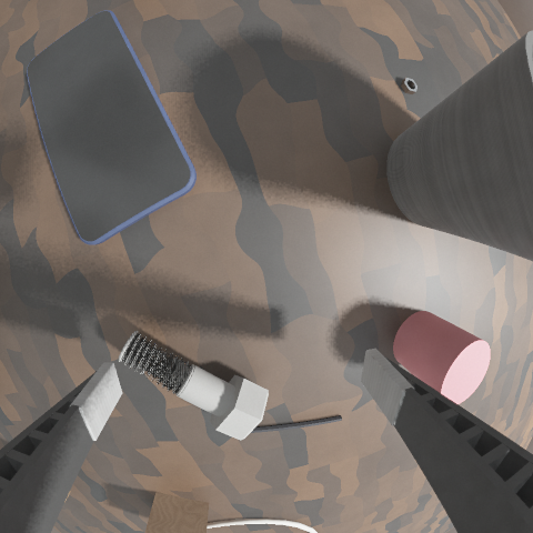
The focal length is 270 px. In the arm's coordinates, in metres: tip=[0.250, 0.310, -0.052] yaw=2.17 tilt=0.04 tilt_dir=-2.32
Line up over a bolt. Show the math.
Bolt: at (201, 388)
Spot straight below the gripper: (239, 340)
Gap right in the image ≈ -0.020 m
Gap up in the image ≈ -0.015 m
Image right, in the arm's axes = (cos(yaw), sin(yaw)) = (cos(2.17), sin(2.17)) = (-0.564, 0.826)
Image up, in the arm's axes = (-sin(yaw), cos(yaw)) = (-0.826, -0.564)
Move = gap right × image right + gap up × image up = -0.020 × (-0.564, 0.826) + (-0.015) × (-0.826, -0.564) = (0.024, -0.008) m
Target = tip + move = (0.250, 0.310) + (0.024, -0.008) = (0.274, 0.302) m
Length of the move = √(0.024² + (-0.008)²) = 0.025 m
Lined up to begin with (within 0.02 m)? 0.025 ≥ 0.02, so no
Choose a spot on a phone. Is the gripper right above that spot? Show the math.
Phone: at (106, 130)
Spot straight below the gripper: (239, 340)
Gap right in the image ≈ -0.065 m
Gap up in the image ≈ 0.117 m
Image right, in the arm's axes = (cos(yaw), sin(yaw)) = (cos(2.17), sin(2.17)) = (-0.564, 0.826)
Image up, in the arm's axes = (-sin(yaw), cos(yaw)) = (-0.826, -0.564)
Move = gap right × image right + gap up × image up = -0.065 × (-0.564, 0.826) + 0.117 × (-0.826, -0.564) = (-0.060, -0.120) m
Target = tip + move = (0.250, 0.310) + (-0.060, -0.120) = (0.190, 0.190) m
Length of the move = √((-0.060)² + (-0.120)²) = 0.134 m
Lined up (within 0.02 m)? 0.134 ≥ 0.02, so no
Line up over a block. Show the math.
Block: at (177, 515)
Spot straight below the gripper: (239, 340)
Gap right in the image ≈ -0.058 m
Gap up in the image ≈ -0.159 m
Image right, in the arm's axes = (cos(yaw), sin(yaw)) = (cos(2.17), sin(2.17)) = (-0.564, 0.826)
Image up, in the arm's axes = (-sin(yaw), cos(yaw)) = (-0.826, -0.564)
Move = gap right × image right + gap up × image up = -0.058 × (-0.564, 0.826) + (-0.159) × (-0.826, -0.564) = (0.164, 0.042) m
Target = tip + move = (0.250, 0.310) + (0.164, 0.042) = (0.414, 0.352) m
Length of the move = √(0.164² + 0.042²) = 0.169 m
Lined up to begin with (within 0.02 m)? 0.169 ≥ 0.02, so no
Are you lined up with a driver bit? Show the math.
Driver bit: at (297, 424)
Spot straight below the gripper: (239, 340)
Gap right in the image ≈ 0.034 m
Gap up in the image ≈ -0.064 m
Image right, in the arm's axes = (cos(yaw), sin(yaw)) = (cos(2.17), sin(2.17)) = (-0.564, 0.826)
Image up, in the arm's axes = (-sin(yaw), cos(yaw)) = (-0.826, -0.564)
Move = gap right × image right + gap up × image up = 0.034 × (-0.564, 0.826) + (-0.064) × (-0.826, -0.564) = (0.034, 0.064) m
Target = tip + move = (0.250, 0.310) + (0.034, 0.064) = (0.284, 0.374) m
Length of the move = √(0.034² + 0.064²) = 0.072 m
Lined up (within 0.02 m)? 0.072 ≥ 0.02, so no
